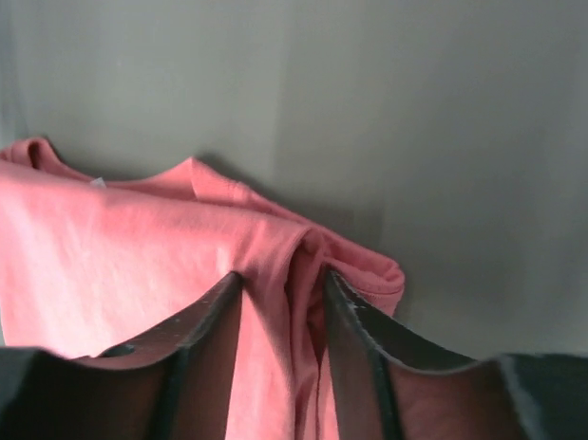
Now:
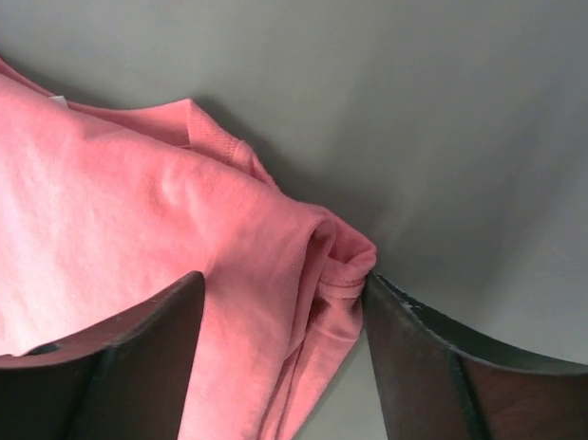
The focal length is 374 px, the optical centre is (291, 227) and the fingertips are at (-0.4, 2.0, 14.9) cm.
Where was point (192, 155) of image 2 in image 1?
[191, 205]
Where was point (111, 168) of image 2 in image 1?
[124, 226]
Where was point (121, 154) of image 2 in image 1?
[133, 214]
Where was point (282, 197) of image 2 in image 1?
[273, 219]
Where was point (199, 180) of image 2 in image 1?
[196, 224]
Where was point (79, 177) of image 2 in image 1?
[101, 239]
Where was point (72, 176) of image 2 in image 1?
[96, 240]
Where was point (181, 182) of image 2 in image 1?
[179, 229]
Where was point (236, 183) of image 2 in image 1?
[229, 218]
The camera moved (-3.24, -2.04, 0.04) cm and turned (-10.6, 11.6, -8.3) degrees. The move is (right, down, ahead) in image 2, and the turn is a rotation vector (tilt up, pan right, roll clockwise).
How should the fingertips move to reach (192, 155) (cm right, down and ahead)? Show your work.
Match in image 1: (191, 205)
Lens distortion: small
Without the rotation = (191, 205) rotated by (10.6, -11.6, 8.3) degrees = (109, 107)
Disparity in x = 109 - 192 = -83 px
Pixels from centre = 109 - 291 = -182 px
Depth = (focal length * move right - pixels from centre * move ahead) / disparity = (374 * (-3.24) - (-182) * 0.04) / (-83) = (-1211.76 - (-7.28)) / (-83) = -1204.48 / (-83) = 14.5 cm
Right of the camera = (x - centre x) * depth / focal length = (192 - 291) * 14.5 / 374 = -3.8 cm
Down from the camera = (y - centre y) * depth / focal length = (155 - 227) * 14.5 / 374 = -2.8 cm
From the fingertips = (right, down, depth) - fingertips = (-3.8, -2.8, 14.5) - (-0.4, 2.0, 14.9) = (-3.4, -4.8, -0.4) cm
Between the fingers? no
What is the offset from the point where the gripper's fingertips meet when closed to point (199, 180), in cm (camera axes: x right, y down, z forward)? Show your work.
Match in image 1: (196, 224)
Lens distortion: small
Without the rotation = (196, 224) rotated by (10.6, -11.6, 8.3) degrees = (113, 130)
Disparity in x = 113 - 199 = -86 px
Pixels from centre = 113 - 291 = -178 px
Depth = (focal length * move right - pixels from centre * move ahead) / disparity = (374 * (-3.24) - (-178) * 0.04) / (-86) = (-1211.76 - (-7.12)) / (-86) = -1204.64 / (-86) = 14.0 cm
Right of the camera = (x - centre x) * depth / focal length = (199 - 291) * 14.0 / 374 = -3.4 cm
Down from the camera = (y - centre y) * depth / focal length = (180 - 227) * 14.0 / 374 = -1.8 cm
From the fingertips = (right, down, depth) - fingertips = (-3.4, -1.8, 14.0) - (-0.4, 2.0, 14.9) = (-3.0, -3.8, -0.9) cm
Between the fingers? no
